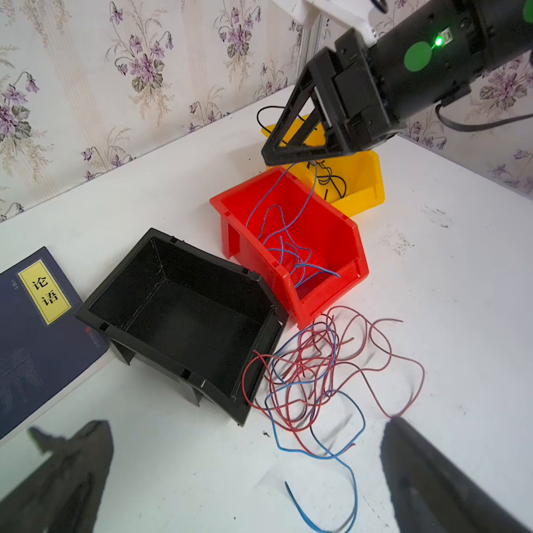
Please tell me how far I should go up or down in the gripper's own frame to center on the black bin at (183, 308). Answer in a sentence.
The up/down move of the end effector in its own frame that lines it up with the black bin at (183, 308) is 12.6 cm down.

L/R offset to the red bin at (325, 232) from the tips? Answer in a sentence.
The horizontal offset in the image from the tool tip to the red bin at (325, 232) is 10.3 cm right.

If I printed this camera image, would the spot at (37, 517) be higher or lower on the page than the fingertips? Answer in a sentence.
In the camera image, the spot at (37, 517) appears lower than the fingertips.

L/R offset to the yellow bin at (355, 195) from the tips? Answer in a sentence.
The horizontal offset in the image from the tool tip to the yellow bin at (355, 195) is 15.9 cm right.

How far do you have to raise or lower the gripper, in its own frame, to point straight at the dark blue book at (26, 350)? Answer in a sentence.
The TCP, moving up or down in gripper coordinates to center on the dark blue book at (26, 350), needs to go 14.1 cm down.

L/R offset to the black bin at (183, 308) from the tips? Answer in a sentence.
The horizontal offset in the image from the tool tip to the black bin at (183, 308) is 7.9 cm left.

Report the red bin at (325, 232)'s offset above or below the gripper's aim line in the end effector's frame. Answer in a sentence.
For the arm to point straight at the red bin at (325, 232), its up/down shift in gripper coordinates is 5.7 cm down.

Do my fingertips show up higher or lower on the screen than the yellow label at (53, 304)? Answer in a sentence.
The fingertips are lower in the picture.

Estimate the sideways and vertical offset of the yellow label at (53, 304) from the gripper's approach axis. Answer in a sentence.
The in-plane displacement from the gripper axis to the yellow label at (53, 304) amounts to 23.4 cm left and 11.7 cm down.

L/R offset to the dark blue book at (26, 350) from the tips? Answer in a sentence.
The horizontal offset in the image from the tool tip to the dark blue book at (26, 350) is 24.3 cm left.

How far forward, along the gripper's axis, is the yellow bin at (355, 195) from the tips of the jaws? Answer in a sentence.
In the pointing direction, the distance still to close between the jaws and the yellow bin at (355, 195) is 37.4 cm.

